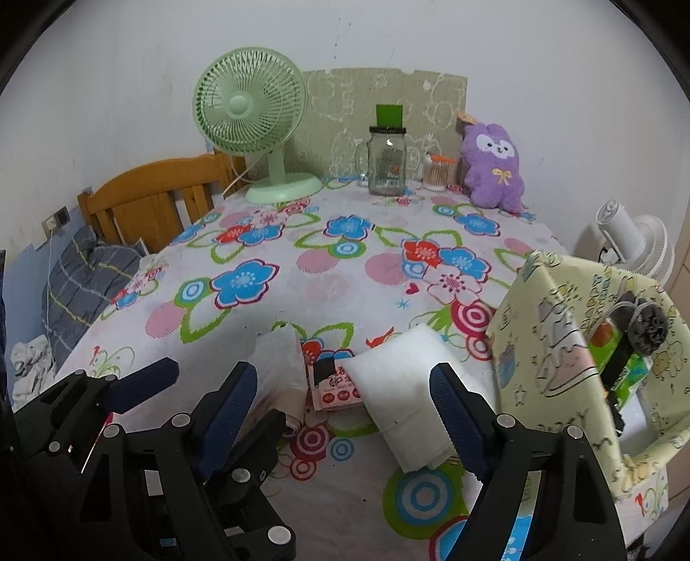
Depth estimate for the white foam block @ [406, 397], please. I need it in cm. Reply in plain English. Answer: Seen from the camera, the white foam block @ [406, 397] lies at a depth of 15.5cm.
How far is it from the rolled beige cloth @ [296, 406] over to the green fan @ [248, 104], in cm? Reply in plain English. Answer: The real-world distance between the rolled beige cloth @ [296, 406] and the green fan @ [248, 104] is approximately 44.8cm.
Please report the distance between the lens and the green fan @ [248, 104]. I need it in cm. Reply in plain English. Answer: The camera is separated from the green fan @ [248, 104] by 33.8cm.
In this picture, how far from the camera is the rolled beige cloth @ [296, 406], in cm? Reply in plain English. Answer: Looking through the camera, the rolled beige cloth @ [296, 406] is about 16.9cm away.
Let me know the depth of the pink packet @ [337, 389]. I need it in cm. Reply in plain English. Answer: The pink packet @ [337, 389] appears at a camera distance of 18.4cm.
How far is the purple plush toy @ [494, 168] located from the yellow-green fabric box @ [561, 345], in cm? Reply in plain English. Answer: The straight-line distance between the purple plush toy @ [494, 168] and the yellow-green fabric box @ [561, 345] is 47.5cm.
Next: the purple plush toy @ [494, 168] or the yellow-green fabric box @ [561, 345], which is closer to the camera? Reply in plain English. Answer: For the purple plush toy @ [494, 168] versus the yellow-green fabric box @ [561, 345], closer to the camera is the yellow-green fabric box.
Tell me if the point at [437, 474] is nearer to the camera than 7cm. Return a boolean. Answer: False
